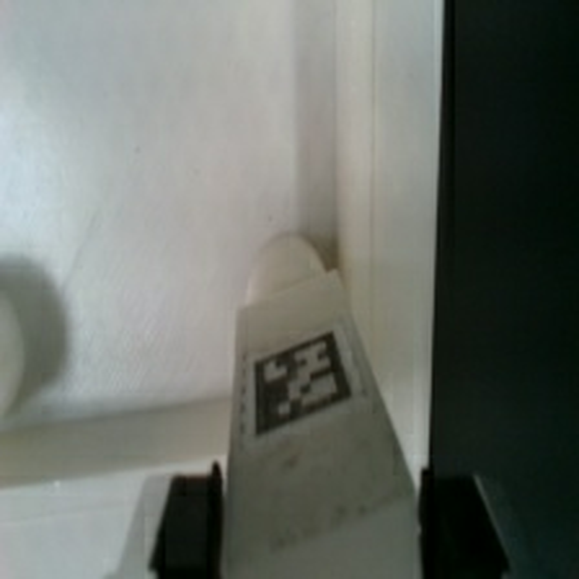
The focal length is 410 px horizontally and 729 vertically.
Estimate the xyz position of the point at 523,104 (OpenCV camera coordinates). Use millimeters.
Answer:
(87, -38, 155)

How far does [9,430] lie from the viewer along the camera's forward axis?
149 millimetres

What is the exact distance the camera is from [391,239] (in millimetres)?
130

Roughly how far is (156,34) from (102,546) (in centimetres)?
9.7

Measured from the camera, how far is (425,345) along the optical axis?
136 millimetres

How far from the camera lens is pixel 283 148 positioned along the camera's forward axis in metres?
0.147

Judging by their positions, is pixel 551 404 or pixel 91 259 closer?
pixel 91 259

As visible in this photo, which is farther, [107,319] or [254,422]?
[107,319]

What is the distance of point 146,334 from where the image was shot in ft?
0.497

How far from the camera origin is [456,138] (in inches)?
6.09

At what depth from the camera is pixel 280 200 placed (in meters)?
0.150

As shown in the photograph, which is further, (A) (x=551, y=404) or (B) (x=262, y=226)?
(A) (x=551, y=404)

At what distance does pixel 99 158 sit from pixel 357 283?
0.091 metres

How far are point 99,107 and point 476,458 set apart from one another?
0.551ft

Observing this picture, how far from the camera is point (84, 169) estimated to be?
0.463 feet

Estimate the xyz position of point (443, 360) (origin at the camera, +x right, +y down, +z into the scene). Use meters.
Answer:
(0.061, 0.017, 0.168)

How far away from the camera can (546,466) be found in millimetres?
181

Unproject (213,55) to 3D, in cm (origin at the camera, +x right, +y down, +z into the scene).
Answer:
(-2.8, -4.4, 14.0)

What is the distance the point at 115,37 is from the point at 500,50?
0.447 ft

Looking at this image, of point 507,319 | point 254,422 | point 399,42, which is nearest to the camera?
point 254,422

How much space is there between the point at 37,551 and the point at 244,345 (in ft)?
0.305

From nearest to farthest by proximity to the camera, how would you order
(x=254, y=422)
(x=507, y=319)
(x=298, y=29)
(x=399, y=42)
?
(x=254, y=422)
(x=399, y=42)
(x=298, y=29)
(x=507, y=319)

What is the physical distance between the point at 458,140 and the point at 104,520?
14.6 cm
